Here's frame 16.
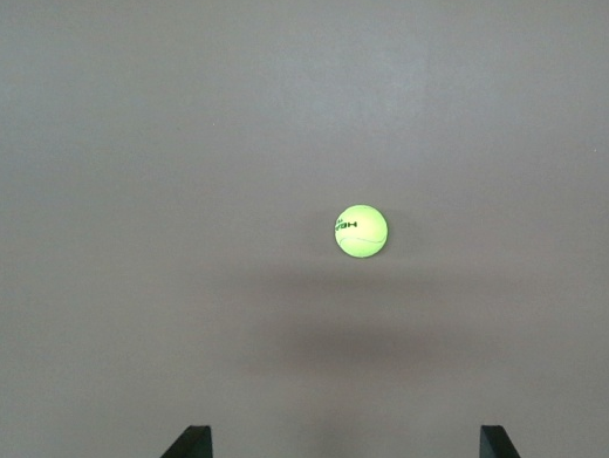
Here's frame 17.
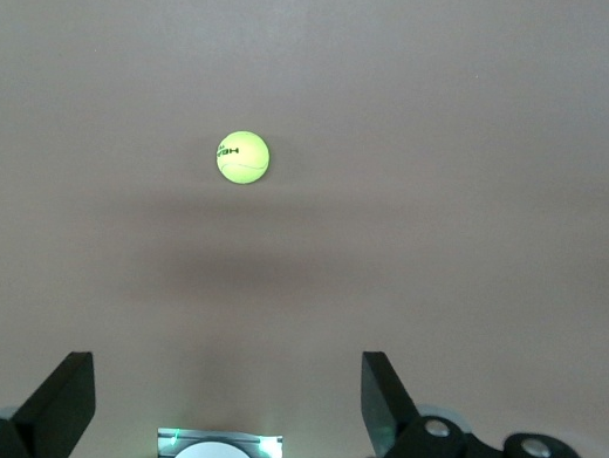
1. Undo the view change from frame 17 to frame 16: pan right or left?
Right
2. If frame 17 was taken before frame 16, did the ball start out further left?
Yes
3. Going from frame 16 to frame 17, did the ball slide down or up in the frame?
Up
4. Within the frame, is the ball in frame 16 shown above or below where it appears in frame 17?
Below
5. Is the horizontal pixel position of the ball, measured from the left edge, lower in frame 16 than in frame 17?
No
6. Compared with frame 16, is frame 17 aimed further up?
No
